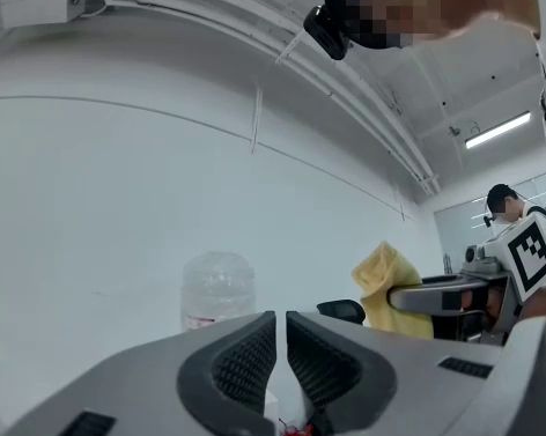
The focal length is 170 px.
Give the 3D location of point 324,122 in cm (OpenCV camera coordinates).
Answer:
(53.7, -102.3, 168.8)

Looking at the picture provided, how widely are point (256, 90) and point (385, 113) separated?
122.3 centimetres

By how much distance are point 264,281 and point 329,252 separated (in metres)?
0.54

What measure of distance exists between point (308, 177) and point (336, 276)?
0.75 metres

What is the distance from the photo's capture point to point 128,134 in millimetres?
684

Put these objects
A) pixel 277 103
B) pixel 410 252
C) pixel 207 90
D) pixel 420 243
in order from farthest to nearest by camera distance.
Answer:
pixel 420 243, pixel 410 252, pixel 277 103, pixel 207 90

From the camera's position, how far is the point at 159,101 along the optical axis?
0.80m

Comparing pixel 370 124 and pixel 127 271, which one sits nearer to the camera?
pixel 127 271

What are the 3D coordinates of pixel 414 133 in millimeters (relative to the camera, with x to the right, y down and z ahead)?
(2173, -1340, 2114)

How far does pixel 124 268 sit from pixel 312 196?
3.837 feet

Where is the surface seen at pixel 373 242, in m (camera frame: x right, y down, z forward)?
(0.976, 0.231, 1.548)

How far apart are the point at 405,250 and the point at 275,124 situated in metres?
2.26

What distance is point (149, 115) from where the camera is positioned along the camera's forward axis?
2.504 ft

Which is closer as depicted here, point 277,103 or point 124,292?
point 124,292

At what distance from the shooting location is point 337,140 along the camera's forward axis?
1719mm

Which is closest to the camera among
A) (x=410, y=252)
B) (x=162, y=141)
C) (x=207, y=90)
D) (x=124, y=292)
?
(x=124, y=292)

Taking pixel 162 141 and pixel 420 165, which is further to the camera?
pixel 420 165

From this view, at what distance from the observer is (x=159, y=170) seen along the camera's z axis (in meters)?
0.73

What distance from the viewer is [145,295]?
57.0cm

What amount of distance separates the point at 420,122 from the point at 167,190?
143.42 inches

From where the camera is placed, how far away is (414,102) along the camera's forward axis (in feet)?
6.46

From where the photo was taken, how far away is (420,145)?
2287 mm

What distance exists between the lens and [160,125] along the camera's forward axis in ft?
2.58
